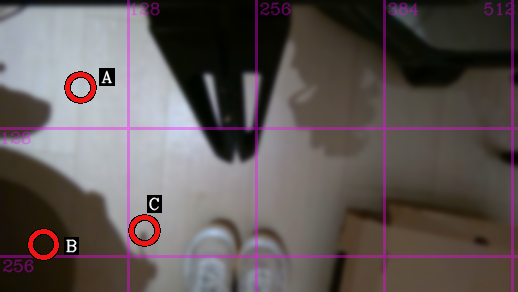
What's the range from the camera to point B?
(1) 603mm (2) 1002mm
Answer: 1
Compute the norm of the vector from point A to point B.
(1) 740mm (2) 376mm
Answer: 2
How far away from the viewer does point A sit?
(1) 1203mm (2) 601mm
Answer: 2
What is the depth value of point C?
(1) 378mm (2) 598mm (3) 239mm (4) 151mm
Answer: 2
